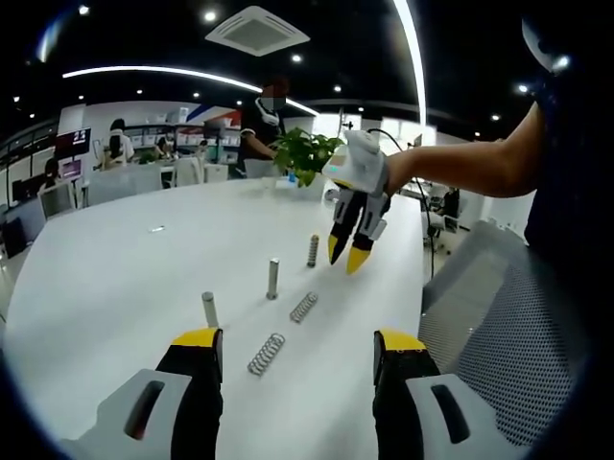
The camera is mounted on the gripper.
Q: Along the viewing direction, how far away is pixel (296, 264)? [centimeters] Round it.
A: 37 centimeters.
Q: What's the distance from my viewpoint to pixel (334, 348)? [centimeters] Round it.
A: 20 centimeters.
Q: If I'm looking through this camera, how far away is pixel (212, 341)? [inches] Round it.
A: 3 inches.
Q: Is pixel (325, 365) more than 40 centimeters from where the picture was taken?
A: No.
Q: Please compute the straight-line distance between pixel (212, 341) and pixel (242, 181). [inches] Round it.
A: 52 inches.
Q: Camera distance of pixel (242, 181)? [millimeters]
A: 1284 millimeters.
